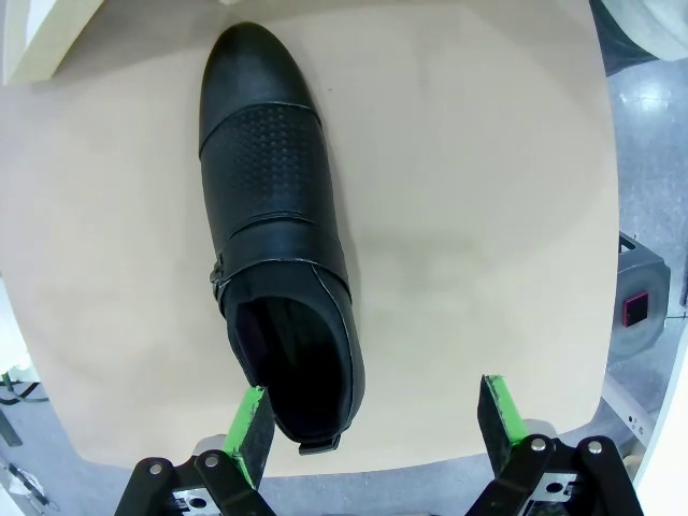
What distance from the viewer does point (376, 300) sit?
292 mm

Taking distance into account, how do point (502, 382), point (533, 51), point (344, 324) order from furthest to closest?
point (533, 51) > point (344, 324) > point (502, 382)

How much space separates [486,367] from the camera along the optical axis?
12.03 inches

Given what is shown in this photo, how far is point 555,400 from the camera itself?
31.5cm

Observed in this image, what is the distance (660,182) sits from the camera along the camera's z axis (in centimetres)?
106.9

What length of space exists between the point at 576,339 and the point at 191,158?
350 millimetres

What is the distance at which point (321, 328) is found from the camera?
20.7cm

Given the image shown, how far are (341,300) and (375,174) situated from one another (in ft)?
0.342

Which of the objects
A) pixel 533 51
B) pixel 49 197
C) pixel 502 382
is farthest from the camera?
pixel 49 197

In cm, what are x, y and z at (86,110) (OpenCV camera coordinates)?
(-21.4, -13.0, 25.7)

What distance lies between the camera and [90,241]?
289 millimetres

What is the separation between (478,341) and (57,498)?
9.525 feet

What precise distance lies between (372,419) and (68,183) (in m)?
0.340

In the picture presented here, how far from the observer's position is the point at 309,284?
0.186 meters

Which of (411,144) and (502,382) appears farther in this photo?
(411,144)

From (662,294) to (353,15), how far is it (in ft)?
3.349

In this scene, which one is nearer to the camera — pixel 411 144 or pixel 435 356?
pixel 411 144

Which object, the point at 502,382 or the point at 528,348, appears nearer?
the point at 502,382

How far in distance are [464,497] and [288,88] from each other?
1823 mm

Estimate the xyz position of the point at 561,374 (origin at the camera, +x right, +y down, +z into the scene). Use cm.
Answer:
(19.9, 9.8, 30.7)

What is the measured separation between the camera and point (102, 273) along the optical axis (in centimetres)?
29.6

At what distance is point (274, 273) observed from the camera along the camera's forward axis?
0.183 metres

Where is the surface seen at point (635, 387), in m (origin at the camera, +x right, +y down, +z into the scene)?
(1.280, 0.529, 1.304)
